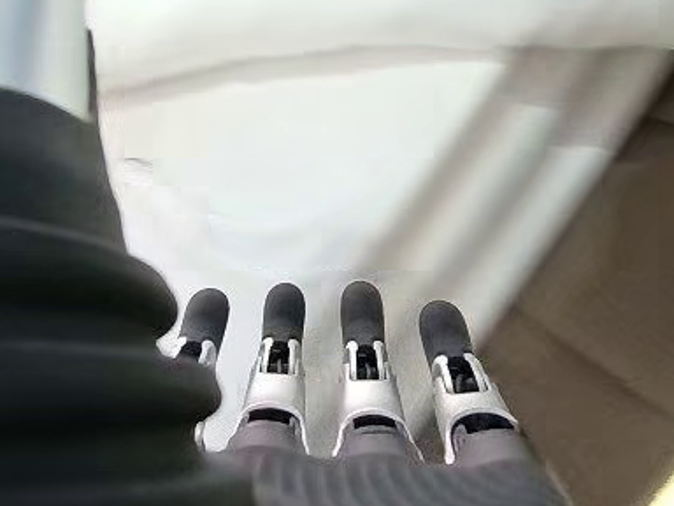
The z-distance from the camera to the point at (466, 216) is 48.4 centimetres.
In this image, the depth of the point at (560, 155) is roughly 49.7 centimetres.
Out of the point at (271, 355) and the point at (116, 55), the one further from the camera is the point at (116, 55).
distance from the point at (478, 278) to the point at (511, 134) is roughly 13.5 centimetres
The depth at the point at (625, 9) is 37.5 centimetres.
The picture puts the point at (478, 278) at a depth of 51.5 centimetres.
The point at (511, 134) has a depth from the camera of 46.9 centimetres.
A straight line from the point at (625, 9) to the point at (271, 355) would be 36.6 centimetres long.
